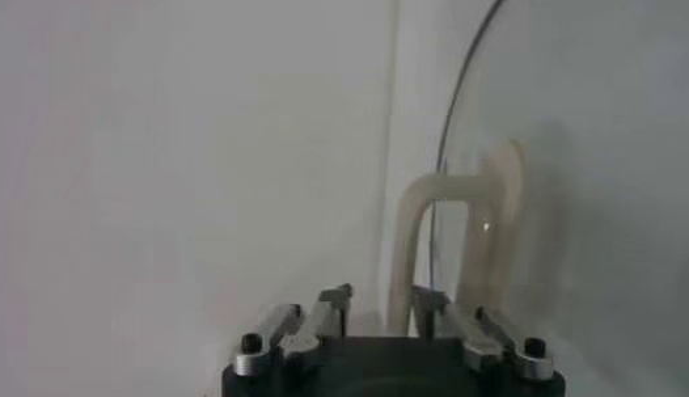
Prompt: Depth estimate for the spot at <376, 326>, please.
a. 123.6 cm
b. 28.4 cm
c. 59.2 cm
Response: c.

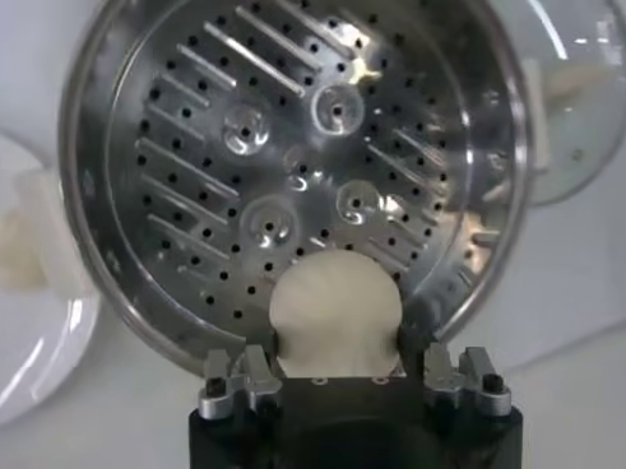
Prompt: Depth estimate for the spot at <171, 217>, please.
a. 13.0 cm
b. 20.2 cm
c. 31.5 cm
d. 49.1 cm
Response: c.

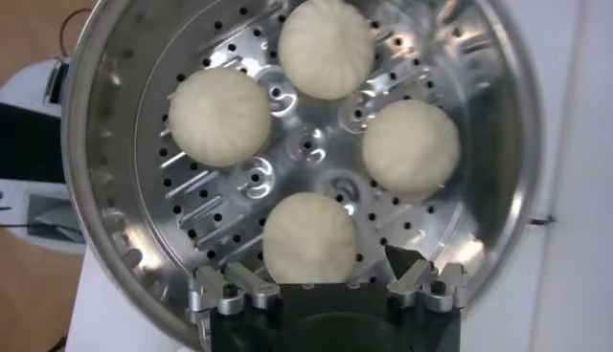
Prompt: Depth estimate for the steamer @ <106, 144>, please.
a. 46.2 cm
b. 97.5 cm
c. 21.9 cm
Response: c.

